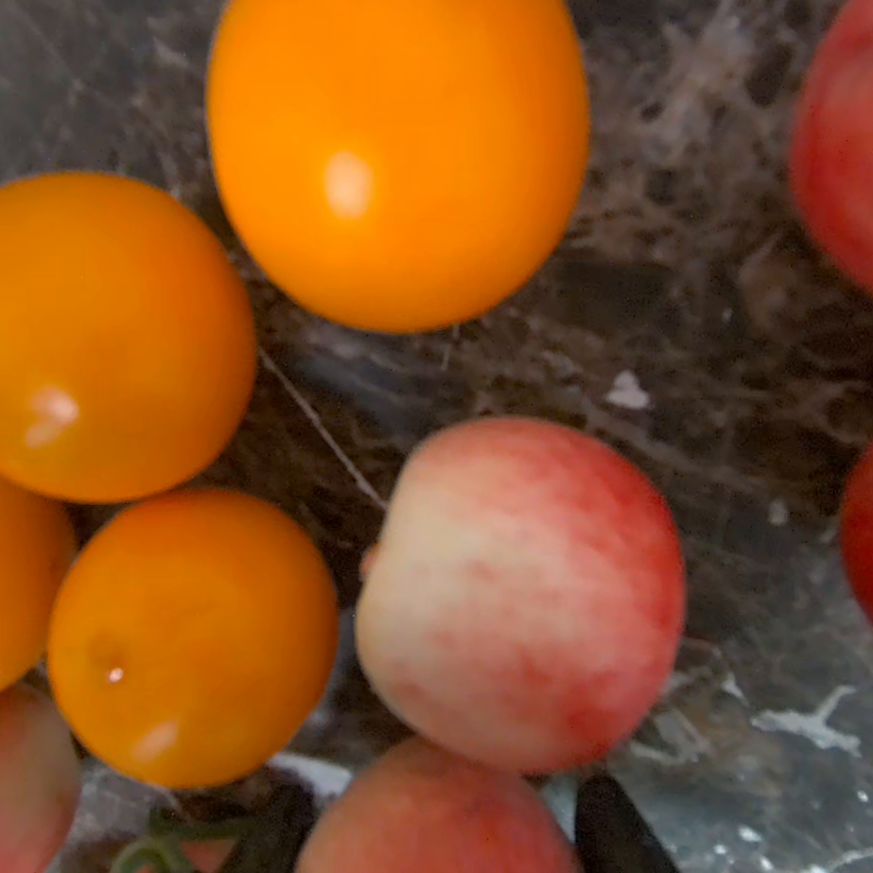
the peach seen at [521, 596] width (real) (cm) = 3
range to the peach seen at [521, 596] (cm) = 5
